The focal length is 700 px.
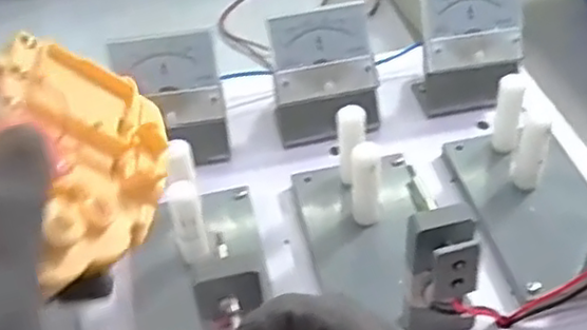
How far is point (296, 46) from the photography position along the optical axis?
0.42 metres

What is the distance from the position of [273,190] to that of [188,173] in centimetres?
7.0

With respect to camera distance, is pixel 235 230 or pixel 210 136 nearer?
pixel 235 230

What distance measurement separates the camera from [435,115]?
1.491 ft

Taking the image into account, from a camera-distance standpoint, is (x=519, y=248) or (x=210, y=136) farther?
(x=210, y=136)

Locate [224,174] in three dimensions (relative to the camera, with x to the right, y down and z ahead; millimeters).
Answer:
(-42, 6, 432)

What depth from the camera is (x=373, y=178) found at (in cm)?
35.3

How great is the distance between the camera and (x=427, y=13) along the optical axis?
43.4cm

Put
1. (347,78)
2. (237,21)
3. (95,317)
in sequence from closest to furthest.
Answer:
(95,317) → (347,78) → (237,21)

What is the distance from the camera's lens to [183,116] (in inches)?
16.38

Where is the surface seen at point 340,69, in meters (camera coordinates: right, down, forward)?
(0.029, -0.059, 0.425)

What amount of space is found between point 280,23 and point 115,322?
7.66 inches

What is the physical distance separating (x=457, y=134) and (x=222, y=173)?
0.15 m

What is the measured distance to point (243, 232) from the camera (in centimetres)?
39.2

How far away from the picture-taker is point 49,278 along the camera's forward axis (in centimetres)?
21.9

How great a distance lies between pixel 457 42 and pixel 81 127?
26.8cm

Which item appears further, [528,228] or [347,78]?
[347,78]

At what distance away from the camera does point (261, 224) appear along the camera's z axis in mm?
399

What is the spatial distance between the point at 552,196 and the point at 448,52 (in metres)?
0.11

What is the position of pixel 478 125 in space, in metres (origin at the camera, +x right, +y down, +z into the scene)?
(0.120, -0.025, 0.445)

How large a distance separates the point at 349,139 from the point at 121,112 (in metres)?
0.14

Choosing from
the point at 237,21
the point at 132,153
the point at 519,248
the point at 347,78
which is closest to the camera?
the point at 132,153

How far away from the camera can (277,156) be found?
17.27 inches
